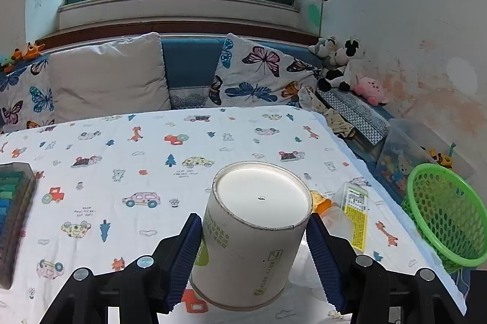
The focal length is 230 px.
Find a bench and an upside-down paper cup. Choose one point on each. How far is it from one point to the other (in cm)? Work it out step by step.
Bench: pixel (193, 69), depth ≈ 108.4 cm
Upside-down paper cup: pixel (253, 242), depth ≈ 9.9 cm
Gap in the image plane ≈ 58.5 cm
Depth gap = 108.4 - 9.9 = 98.5 cm
Straight-line distance = √(gap in the image plane² + depth gap²) = √(58.5² + 98.5²) = 114.6 cm
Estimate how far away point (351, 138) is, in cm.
111.9
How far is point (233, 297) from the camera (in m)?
0.114
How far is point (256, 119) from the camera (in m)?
0.511
